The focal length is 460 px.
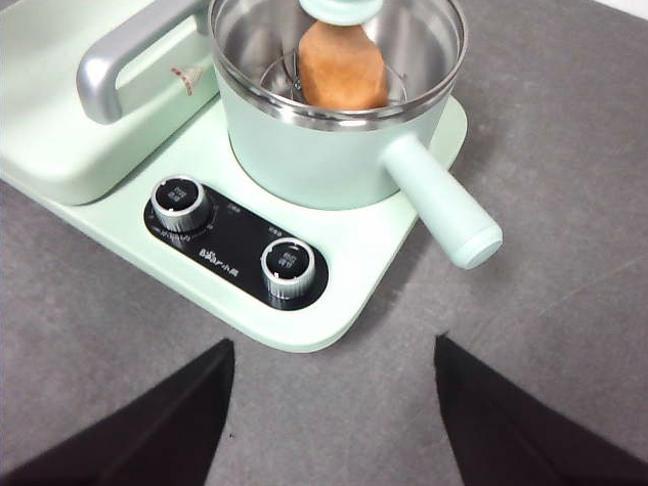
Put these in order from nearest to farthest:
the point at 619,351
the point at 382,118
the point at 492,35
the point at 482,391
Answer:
the point at 482,391
the point at 382,118
the point at 619,351
the point at 492,35

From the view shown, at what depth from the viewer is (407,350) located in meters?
0.34

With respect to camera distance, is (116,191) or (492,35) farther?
(492,35)

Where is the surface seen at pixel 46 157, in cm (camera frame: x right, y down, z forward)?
(-17.3, -5.4, 29.3)

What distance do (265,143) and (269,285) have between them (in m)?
0.09

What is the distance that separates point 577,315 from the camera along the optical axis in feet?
1.16

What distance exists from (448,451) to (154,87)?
31.6cm

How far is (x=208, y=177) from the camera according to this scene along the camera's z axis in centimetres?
33.2

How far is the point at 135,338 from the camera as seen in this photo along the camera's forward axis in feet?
1.08

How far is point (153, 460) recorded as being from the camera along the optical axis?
0.08 metres

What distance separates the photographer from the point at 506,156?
1.418 feet

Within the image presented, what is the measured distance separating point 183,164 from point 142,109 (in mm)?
44

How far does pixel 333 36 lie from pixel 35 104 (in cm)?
20.2

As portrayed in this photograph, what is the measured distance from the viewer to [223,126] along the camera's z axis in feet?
1.17

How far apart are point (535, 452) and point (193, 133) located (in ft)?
1.08

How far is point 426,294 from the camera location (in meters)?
0.36

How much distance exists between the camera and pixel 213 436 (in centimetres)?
10.7

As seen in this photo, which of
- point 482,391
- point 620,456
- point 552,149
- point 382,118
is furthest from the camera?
point 552,149

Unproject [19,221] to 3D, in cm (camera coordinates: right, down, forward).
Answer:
(-23.9, -1.7, 37.0)

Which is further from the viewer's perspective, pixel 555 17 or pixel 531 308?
pixel 555 17

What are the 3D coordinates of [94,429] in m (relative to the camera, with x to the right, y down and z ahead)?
(-0.039, 0.032, 0.080)

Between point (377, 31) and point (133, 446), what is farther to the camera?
point (377, 31)

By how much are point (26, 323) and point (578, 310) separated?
0.41 metres
